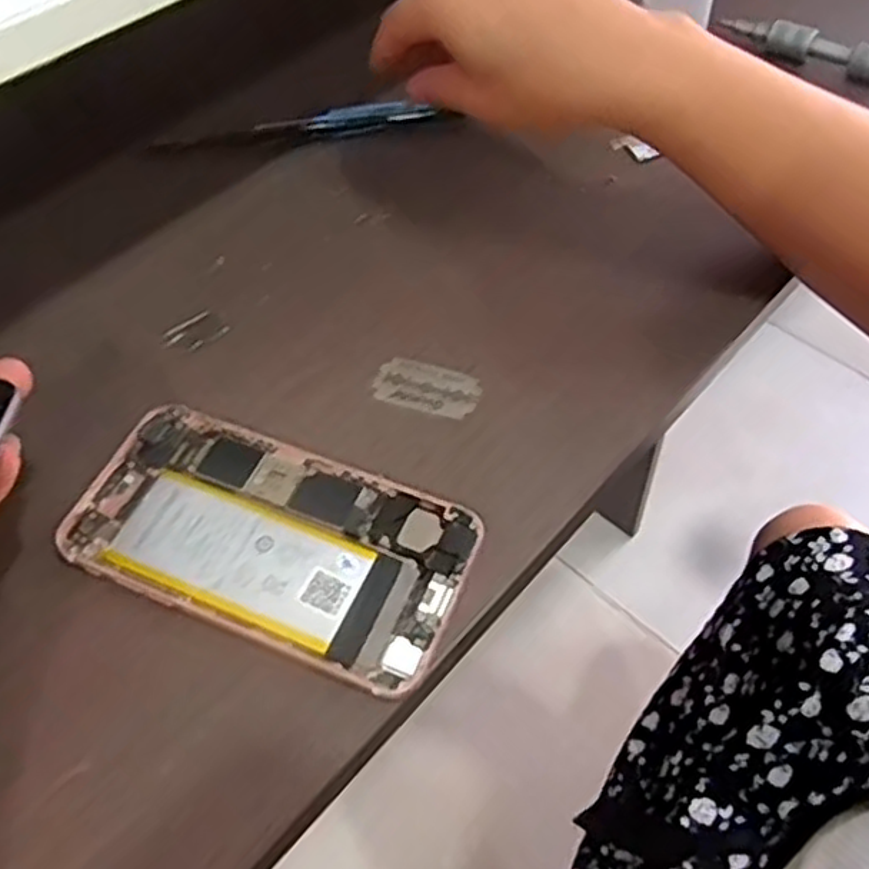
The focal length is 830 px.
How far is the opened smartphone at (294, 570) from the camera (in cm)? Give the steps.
Opposite edges: (101, 470), (448, 619)
True span across the line of sight: about 13.0 cm
Span in pixels = sqrt((448 - 101)^2 + (619 - 470)^2) = 378 px
Depth = focal length * true span / span in pixels = 830 * 13.0 / 378 = 28.5 cm
